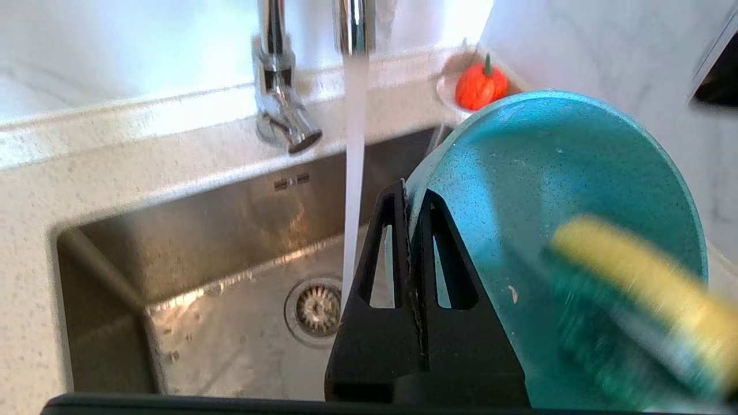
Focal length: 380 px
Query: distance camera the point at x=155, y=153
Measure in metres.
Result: roughly 0.425 metres
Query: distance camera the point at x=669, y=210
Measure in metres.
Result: roughly 0.147 metres
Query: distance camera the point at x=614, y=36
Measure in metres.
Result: roughly 0.423 metres
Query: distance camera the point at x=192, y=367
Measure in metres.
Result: roughly 0.504 metres
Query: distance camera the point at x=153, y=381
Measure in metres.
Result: roughly 0.472 metres
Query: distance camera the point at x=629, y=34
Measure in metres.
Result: roughly 0.409 metres
